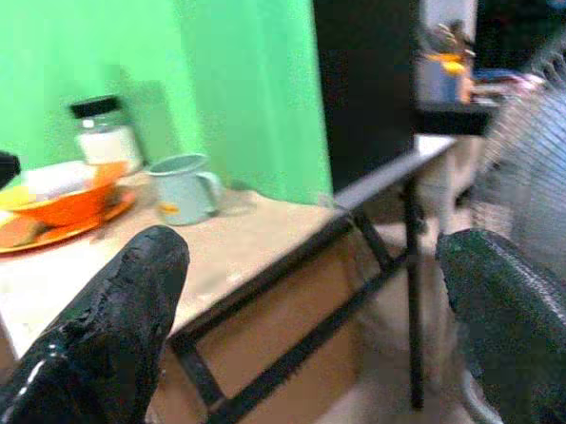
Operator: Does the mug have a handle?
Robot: Yes, on its right side.
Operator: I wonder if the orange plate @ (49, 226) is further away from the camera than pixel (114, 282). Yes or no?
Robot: Yes.
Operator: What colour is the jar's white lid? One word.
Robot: Black
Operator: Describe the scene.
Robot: A table with a dark metal frame holds a mug, a jar with a dark lid and some orange dishware, with a bright green surface behind them. Two dark gripper fingers reach in from the bottom of the view. The background on the right is cluttered and blurry, with what looks like a wire fan guard at the edge.
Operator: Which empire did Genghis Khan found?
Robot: The Mongol Empire
